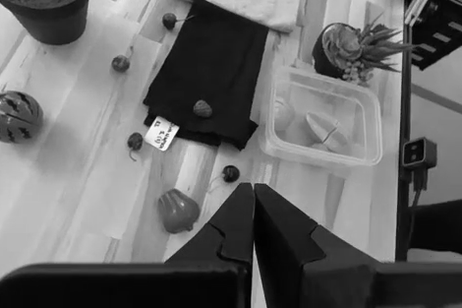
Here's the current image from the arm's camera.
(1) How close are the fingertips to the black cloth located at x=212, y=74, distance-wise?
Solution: 417 millimetres
